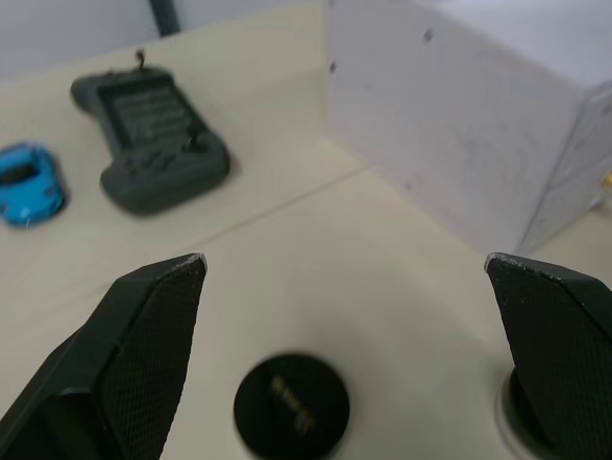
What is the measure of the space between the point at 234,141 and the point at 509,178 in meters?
0.234

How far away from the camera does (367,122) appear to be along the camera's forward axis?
0.300 m

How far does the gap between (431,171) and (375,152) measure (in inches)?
2.17

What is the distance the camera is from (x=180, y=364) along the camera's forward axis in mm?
82

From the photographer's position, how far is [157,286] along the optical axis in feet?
0.242

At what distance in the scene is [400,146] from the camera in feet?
0.920

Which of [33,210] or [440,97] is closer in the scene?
[440,97]

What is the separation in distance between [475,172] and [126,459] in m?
0.224

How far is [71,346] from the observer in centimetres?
6.0

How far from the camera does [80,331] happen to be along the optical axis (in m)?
0.063

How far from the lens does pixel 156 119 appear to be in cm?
36.2

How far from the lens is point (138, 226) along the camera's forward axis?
29.7 centimetres

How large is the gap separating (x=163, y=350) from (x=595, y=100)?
0.208 metres

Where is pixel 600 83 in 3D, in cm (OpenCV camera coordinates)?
(12.8, -6.4, 17.7)

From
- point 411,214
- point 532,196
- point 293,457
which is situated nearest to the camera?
point 293,457

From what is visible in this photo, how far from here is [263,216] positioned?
0.973 ft

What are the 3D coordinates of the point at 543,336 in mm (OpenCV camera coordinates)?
(45, 20, 77)

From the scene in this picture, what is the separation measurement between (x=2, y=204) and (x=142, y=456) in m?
0.320

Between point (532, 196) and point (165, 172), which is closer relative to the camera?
point (532, 196)

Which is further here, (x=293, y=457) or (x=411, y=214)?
(x=411, y=214)

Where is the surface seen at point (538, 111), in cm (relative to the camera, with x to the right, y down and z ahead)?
(10.8, -5.5, 18.8)

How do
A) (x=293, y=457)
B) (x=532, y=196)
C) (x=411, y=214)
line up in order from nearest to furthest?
(x=293, y=457) < (x=532, y=196) < (x=411, y=214)

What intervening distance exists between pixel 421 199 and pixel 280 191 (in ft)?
0.341
